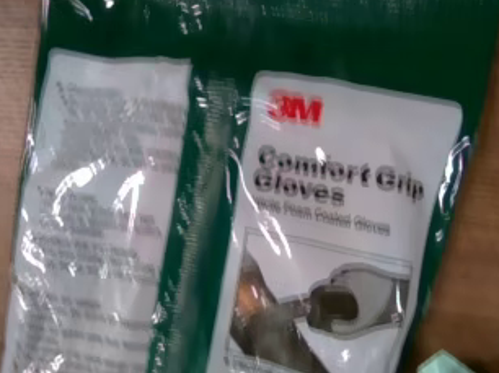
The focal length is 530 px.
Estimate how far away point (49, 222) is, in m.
0.181
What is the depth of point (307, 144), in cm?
16.0
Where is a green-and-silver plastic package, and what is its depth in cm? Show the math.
Location: (260, 93)
Opposite edges: (14, 233), (432, 279)
Size in pixels = √((432 - 14)² + (279 - 233)²) = 421 px
Physical size ≈ 13.9 cm
Depth = focal length × physical size / size in pixels = 530 × 13.9 / 421 = 17.5 cm
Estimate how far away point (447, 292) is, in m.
0.167
